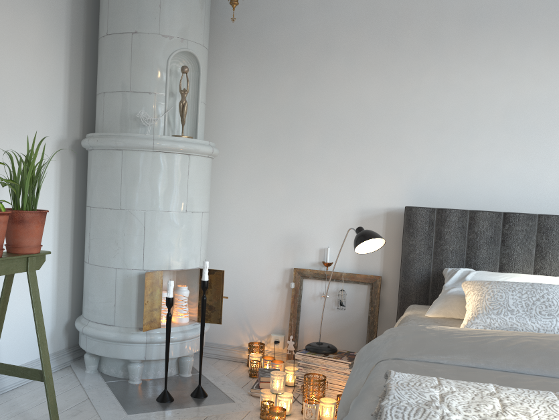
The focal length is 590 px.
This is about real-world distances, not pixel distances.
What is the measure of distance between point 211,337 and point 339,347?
0.84m

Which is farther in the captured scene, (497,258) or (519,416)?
(497,258)

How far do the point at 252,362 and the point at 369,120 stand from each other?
1.57m

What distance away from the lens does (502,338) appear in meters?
2.15

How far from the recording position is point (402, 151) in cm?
346

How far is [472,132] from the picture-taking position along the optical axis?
3.35 m

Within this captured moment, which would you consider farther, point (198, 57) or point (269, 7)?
point (269, 7)

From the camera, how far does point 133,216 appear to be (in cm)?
311

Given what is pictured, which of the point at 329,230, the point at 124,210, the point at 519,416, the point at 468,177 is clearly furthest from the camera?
the point at 329,230

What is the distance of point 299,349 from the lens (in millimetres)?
3644

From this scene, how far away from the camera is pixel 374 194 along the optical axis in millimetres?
3508

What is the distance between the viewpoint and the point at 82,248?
3570 millimetres

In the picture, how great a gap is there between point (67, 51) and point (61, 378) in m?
1.82

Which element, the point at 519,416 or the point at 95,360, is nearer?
the point at 519,416

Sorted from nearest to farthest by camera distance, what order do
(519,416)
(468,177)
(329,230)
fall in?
1. (519,416)
2. (468,177)
3. (329,230)

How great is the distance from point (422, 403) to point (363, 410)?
0.56 ft

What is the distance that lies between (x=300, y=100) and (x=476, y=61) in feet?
3.31

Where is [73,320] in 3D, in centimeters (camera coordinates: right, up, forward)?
(-124, -67, 352)

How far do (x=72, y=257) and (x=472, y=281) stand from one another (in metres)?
2.24

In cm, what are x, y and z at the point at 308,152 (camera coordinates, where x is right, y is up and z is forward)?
(18, 35, 362)

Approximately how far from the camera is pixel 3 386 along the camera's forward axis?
291 centimetres

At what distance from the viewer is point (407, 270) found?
3.30m

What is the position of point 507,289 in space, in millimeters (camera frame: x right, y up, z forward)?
(991, -344, 2604)
